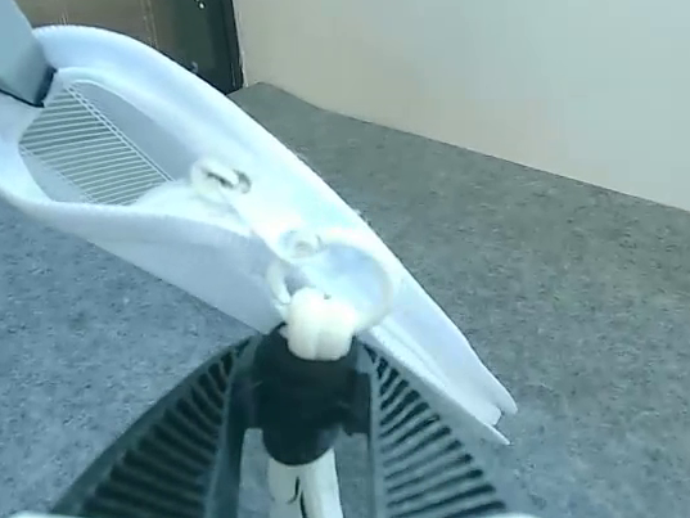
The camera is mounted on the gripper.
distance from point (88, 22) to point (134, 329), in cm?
42.2
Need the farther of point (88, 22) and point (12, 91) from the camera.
point (88, 22)
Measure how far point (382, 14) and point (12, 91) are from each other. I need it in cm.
44.4
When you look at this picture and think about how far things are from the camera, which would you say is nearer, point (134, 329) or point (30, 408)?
point (30, 408)
